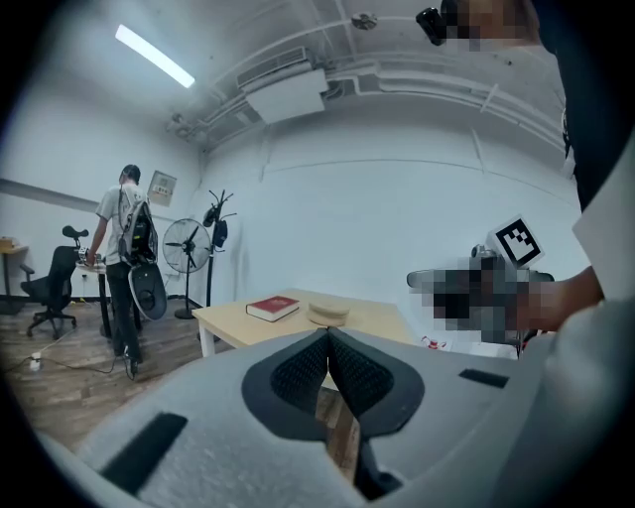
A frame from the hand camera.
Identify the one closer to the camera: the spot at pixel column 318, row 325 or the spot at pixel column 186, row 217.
spot at pixel column 318, row 325
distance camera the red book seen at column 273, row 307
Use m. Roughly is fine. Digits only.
0.7
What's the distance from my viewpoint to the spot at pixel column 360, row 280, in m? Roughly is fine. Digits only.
1.3
